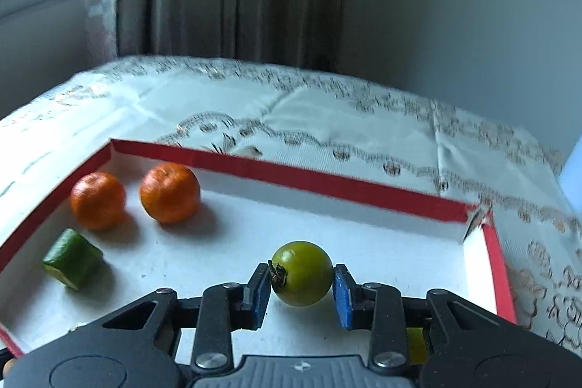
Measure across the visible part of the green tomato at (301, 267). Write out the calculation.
True span: about 3.0 cm
Endpoints: (299, 241), (304, 306)
Apparent span = sqrt((304 - 299)^2 + (306 - 241)^2) = 65 px
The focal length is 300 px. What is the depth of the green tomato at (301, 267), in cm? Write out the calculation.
Distance = focal length * true span / apparent span = 300 * 3.0 / 65 = 13.8 cm
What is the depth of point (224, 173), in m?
0.227
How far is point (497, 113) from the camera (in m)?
0.831
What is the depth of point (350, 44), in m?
1.087
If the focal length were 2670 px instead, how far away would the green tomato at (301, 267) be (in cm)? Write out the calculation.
Distance = focal length * true span / apparent span = 2670 * 3.0 / 65 = 123.2 cm
